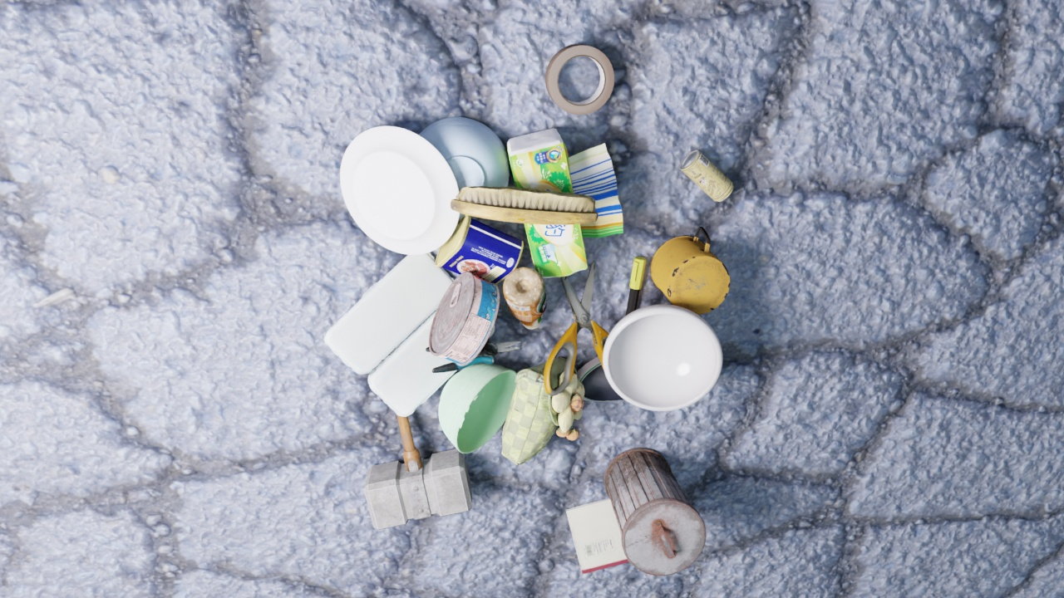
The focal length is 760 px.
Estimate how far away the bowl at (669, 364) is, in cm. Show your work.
Edges: (601, 360), (722, 360)
Real size ~ 18.4 cm
Apparent size = 722 - 601 = 121 px
Depth = focal length * real size / apparent size = 760 * 18.4 / 121 = 115.6 cm
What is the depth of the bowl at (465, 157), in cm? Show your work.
Edges: (447, 117), (497, 187)
Real size ~ 12.2 cm
Apparent size = sqrt((497 - 447)**2 + (187 - 117)**2) = 86 px
Depth = focal length * real size / apparent size = 760 * 12.2 / 86 = 107.8 cm
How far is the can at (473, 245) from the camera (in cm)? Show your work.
Edges: (450, 237), (515, 267)
Real size ~ 10.4 cm
Apparent size = sqrt((515 - 450)**2 + (267 - 237)**2) = 72 px
Depth = focal length * real size / apparent size = 760 * 10.4 / 72 = 109.8 cm
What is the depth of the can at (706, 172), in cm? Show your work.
Edges: (686, 156), (728, 197)
Real size ~ 8.7 cm
Apparent size = sqrt((728 - 686)**2 + (197 - 156)**2) = 59 px
Depth = focal length * real size / apparent size = 760 * 8.7 / 59 = 112.1 cm
